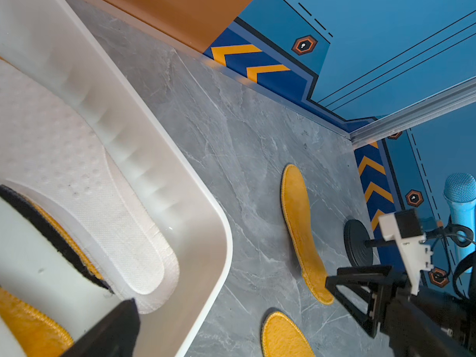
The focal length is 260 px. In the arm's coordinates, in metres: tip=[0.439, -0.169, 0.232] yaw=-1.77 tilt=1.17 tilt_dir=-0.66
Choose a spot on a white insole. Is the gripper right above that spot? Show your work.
White insole: at (9, 126)
Where the gripper would land: (87, 317)
Gap right in the picture ≈ -0.097 m
Gap up in the picture ≈ 0.118 m
Picture right, in the arm's axes = (cos(yaw), sin(yaw)) = (cos(-1.77), sin(-1.77)) = (-0.198, -0.980)
Picture up, in the arm's axes = (-sin(yaw), cos(yaw)) = (0.980, -0.198)
Move = gap right · picture right + gap up · picture up = -0.097 · (-0.198, -0.980) + 0.118 · (0.980, -0.198) = (0.135, 0.072) m
Target = tip + move = (0.439, -0.169) + (0.135, 0.072) = (0.574, -0.097) m
Distance to move = √(0.135² + 0.072²) = 0.153 m
Lined up (within 0.02 m)? 0.153 ≥ 0.02, so no
